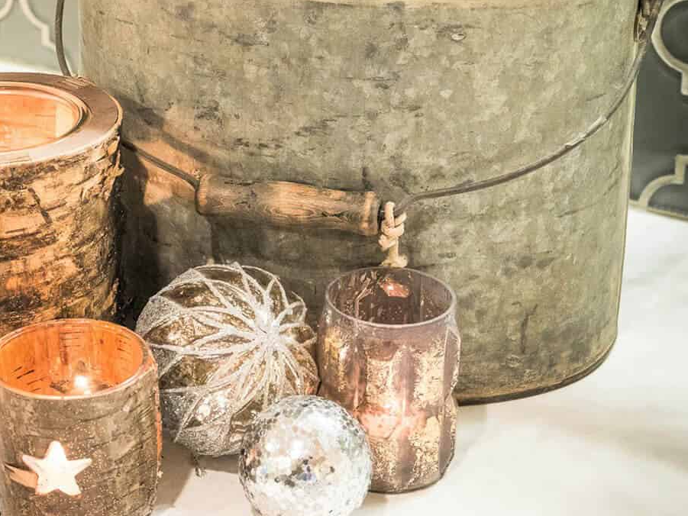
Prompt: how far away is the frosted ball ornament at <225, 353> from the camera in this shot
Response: The camera is 87.4 cm from the frosted ball ornament at <225, 353>.

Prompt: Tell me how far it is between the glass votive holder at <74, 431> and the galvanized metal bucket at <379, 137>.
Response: My estimate is 20.2 cm.

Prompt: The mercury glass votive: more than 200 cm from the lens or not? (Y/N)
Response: N

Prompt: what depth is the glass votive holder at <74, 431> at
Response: Estimated at 81.2 cm.

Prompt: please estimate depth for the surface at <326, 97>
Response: Maybe 89.9 cm.

